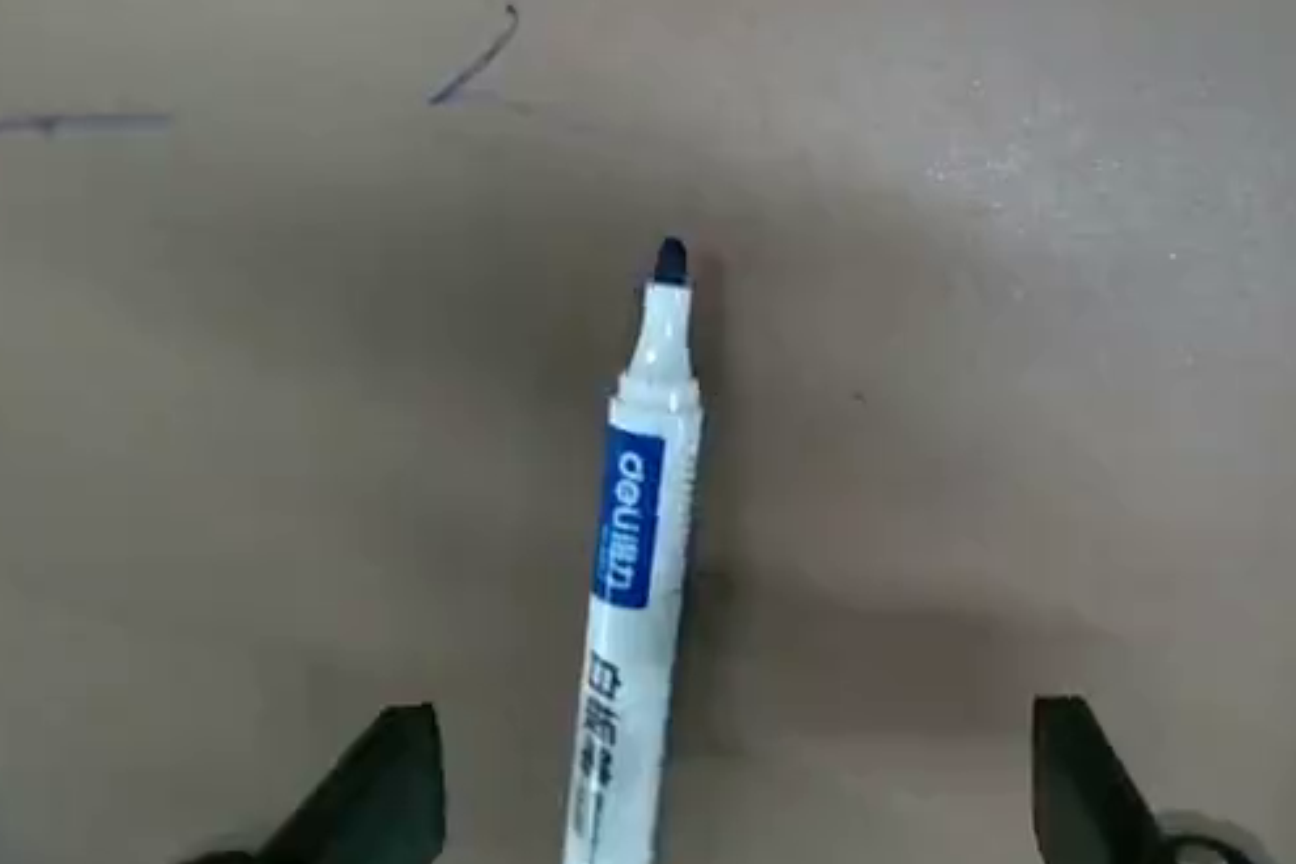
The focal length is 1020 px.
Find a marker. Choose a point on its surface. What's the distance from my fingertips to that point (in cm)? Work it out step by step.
Where the fingertips would meet: pixel (746, 708), depth ~ 15.6 cm
Marker: pixel (655, 414), depth ~ 15.8 cm
Forward = object depth - fingertip depth = 15.8 - 15.6 = 0.2 cm
Right of the fingertips ~ -1.4 cm
Down from the fingertips ~ -4.5 cm
Straight-line distance = sqrt(forward**2 + right**2 + down**2) = sqrt(0.2**2 + (-1.4)**2 + (-4.5)**2) = 4.7 cm
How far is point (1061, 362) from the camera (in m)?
0.166
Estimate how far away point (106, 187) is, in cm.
16.8
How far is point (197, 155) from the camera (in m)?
0.166
